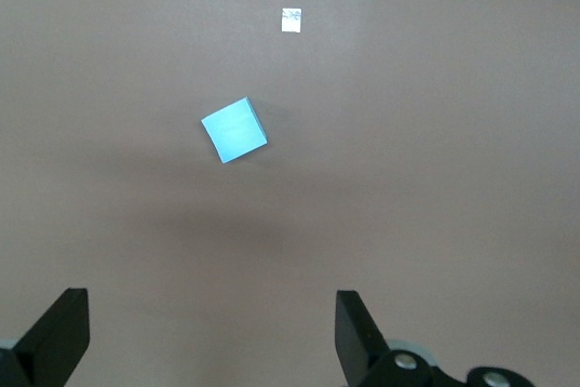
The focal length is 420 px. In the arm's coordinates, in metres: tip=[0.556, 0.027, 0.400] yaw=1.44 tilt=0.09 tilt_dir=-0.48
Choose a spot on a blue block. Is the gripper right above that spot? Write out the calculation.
Blue block: at (234, 130)
Where the gripper would land: (240, 141)
Error right in the picture ~ -0.007 m
Error up in the picture ~ 0.014 m
Picture right, in the arm's axes = (cos(yaw), sin(yaw)) = (cos(1.44), sin(1.44)) = (0.130, 0.991)
Picture up, in the arm's axes = (-sin(yaw), cos(yaw)) = (-0.991, 0.130)
Move = error right * picture right + error up * picture up = -0.007 * (0.130, 0.991) + 0.014 * (-0.991, 0.130) = (-0.015, -0.005) m
Goal = tip + move = (0.556, 0.027) + (-0.015, -0.005) = (0.541, 0.022) m
Distance to move = sqrt((-0.015)**2 + (-0.005)**2) = 0.016 m
Lined up (within 0.02 m)? 0.016 < 0.02, so yes
